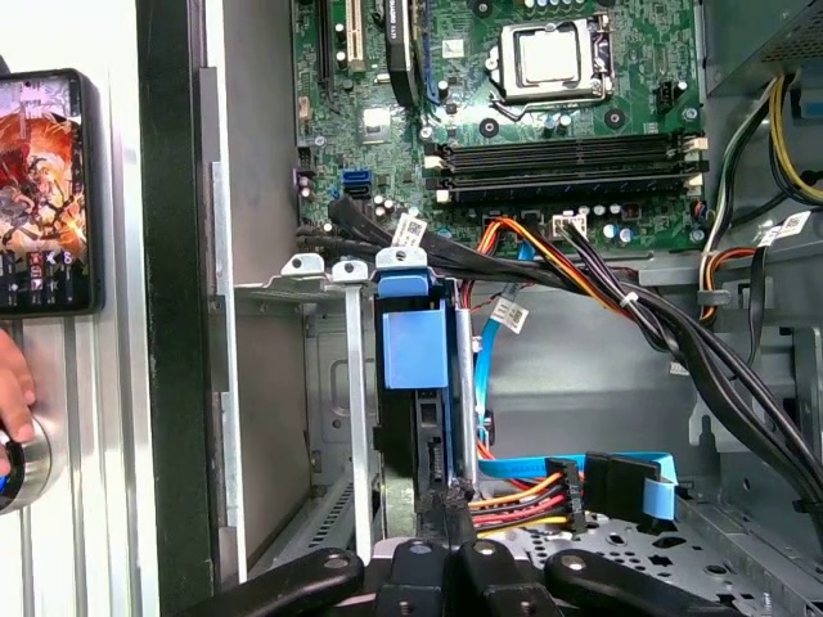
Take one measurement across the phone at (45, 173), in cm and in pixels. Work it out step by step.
Real size ≈ 16.7 cm
Edges: (42, 72), (51, 316)
Size in the image = sqrt((51 - 42)^2 + (316 - 72)^2) = 244 px
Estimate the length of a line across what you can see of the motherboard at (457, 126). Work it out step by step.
Real size ≈ 24.5 cm
Edges: (297, 126), (701, 126)
Size in the image = 701 - 297 = 404 px
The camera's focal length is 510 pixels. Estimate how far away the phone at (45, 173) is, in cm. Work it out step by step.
Distance = focal length * real size / size in the image = 510 * 16.7 / 244 = 34.9 cm
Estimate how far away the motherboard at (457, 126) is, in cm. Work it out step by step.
Distance = focal length * real size / size in the image = 510 * 24.5 / 404 = 30.9 cm
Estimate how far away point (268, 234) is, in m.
0.266
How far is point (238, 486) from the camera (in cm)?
16.7
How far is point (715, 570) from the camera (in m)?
0.222
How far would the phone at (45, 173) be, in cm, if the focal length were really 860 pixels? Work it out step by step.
Distance = focal length * real size / size in the image = 860 * 16.7 / 244 = 58.9 cm
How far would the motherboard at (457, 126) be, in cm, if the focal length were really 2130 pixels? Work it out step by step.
Distance = focal length * real size / size in the image = 2130 * 24.5 / 404 = 129.2 cm
